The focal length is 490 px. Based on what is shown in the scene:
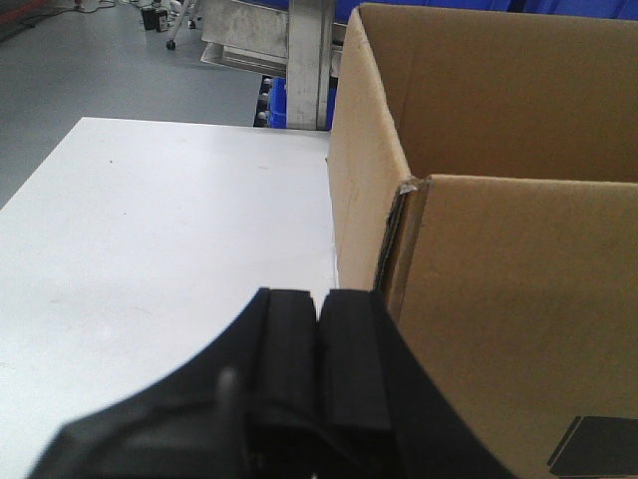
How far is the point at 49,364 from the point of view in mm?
405

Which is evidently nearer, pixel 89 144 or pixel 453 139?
pixel 453 139

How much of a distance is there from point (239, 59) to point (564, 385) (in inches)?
27.04

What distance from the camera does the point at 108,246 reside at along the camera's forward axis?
529 millimetres

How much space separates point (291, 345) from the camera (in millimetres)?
91

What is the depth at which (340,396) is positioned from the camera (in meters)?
0.08

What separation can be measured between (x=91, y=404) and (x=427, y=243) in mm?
309

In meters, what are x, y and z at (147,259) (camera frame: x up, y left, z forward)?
(-0.045, 0.168, 0.518)

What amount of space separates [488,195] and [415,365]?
115mm

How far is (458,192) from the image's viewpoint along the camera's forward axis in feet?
0.60

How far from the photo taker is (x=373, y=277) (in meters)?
0.23

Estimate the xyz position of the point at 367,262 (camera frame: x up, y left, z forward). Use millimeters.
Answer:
(-23, -29, 243)

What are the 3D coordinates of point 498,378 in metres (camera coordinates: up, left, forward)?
(-0.078, -0.092, 0.241)

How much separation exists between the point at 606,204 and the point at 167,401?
7.15 inches

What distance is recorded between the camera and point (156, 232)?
55.7 centimetres

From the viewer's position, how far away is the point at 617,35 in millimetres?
423

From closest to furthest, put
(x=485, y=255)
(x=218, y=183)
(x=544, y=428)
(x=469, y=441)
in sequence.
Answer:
(x=469, y=441) → (x=485, y=255) → (x=544, y=428) → (x=218, y=183)

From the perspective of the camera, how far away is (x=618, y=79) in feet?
1.45

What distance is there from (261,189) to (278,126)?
20.7 cm

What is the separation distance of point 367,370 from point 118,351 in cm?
38.6

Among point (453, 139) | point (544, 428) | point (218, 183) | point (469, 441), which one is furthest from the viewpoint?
point (218, 183)

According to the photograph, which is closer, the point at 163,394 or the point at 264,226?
the point at 163,394

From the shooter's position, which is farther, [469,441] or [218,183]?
[218,183]
